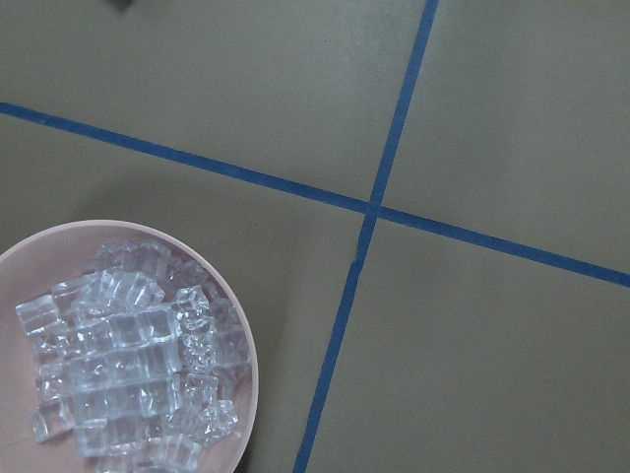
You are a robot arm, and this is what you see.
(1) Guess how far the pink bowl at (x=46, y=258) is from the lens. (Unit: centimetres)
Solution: Close to 31.1 centimetres.
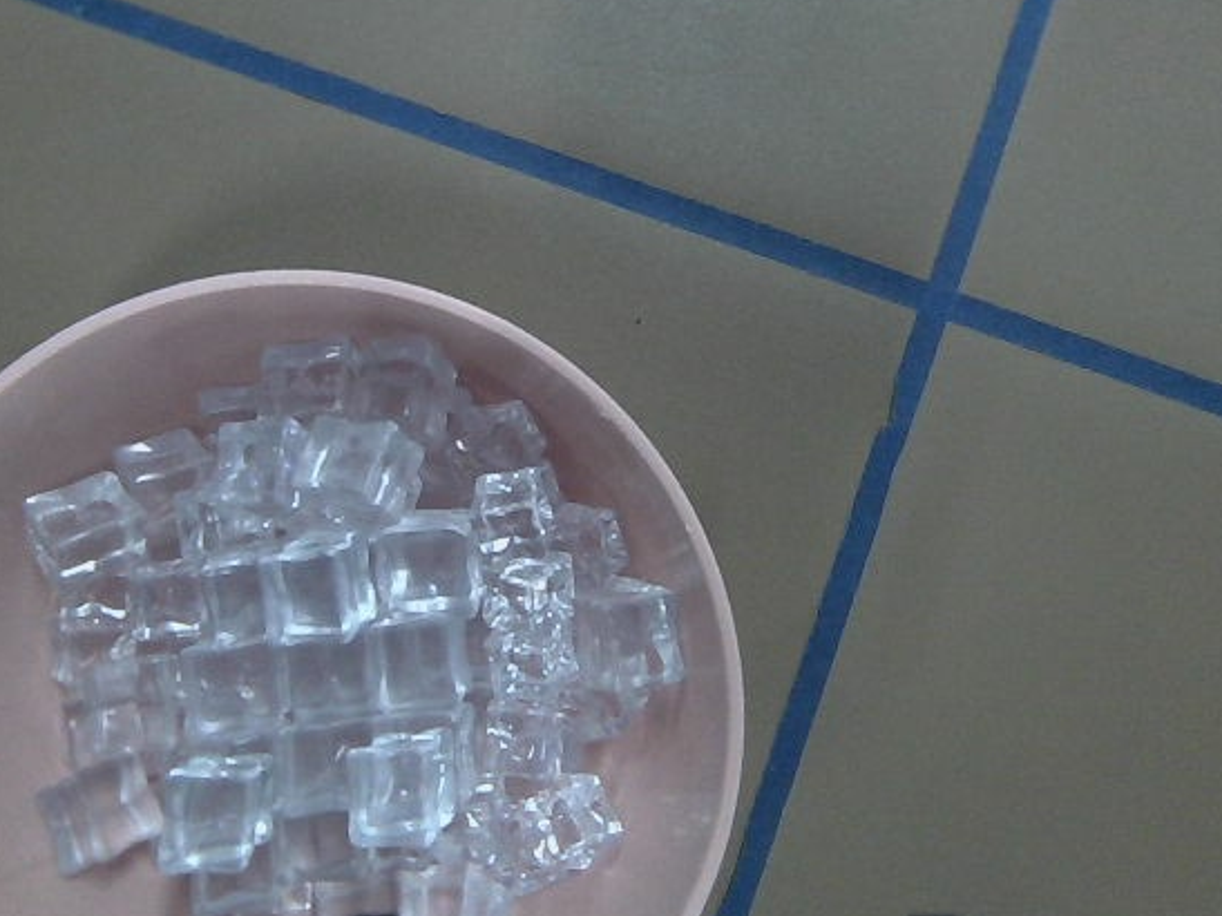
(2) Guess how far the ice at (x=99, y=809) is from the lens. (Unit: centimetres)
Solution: Close to 27.3 centimetres.
